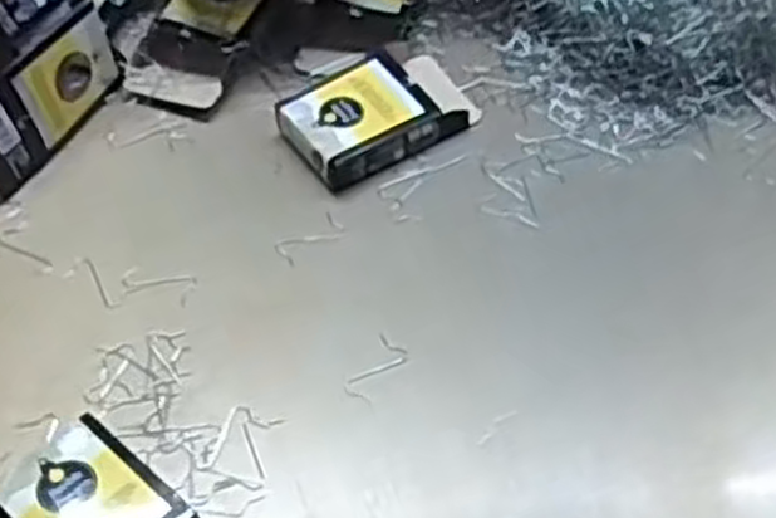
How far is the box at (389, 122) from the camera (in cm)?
52.4
